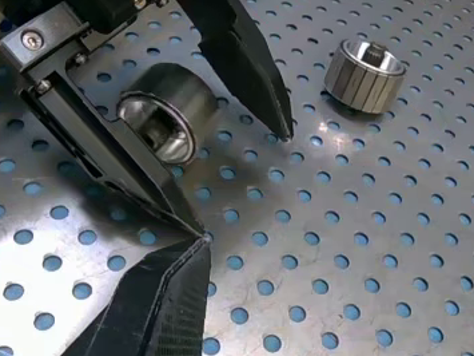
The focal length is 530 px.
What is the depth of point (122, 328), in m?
0.070
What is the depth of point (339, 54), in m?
0.245
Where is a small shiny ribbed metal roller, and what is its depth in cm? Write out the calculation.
Position in the image: (365, 74)
Opposite edges: (331, 62), (398, 89)
Size in the image = √((398 − 331)² + (89 − 62)²) = 72 px
True size ≈ 3.4 cm
Depth = focal length × true size ÷ size in the image = 530 × 3.4 ÷ 72 = 25.0 cm
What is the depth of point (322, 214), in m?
0.217
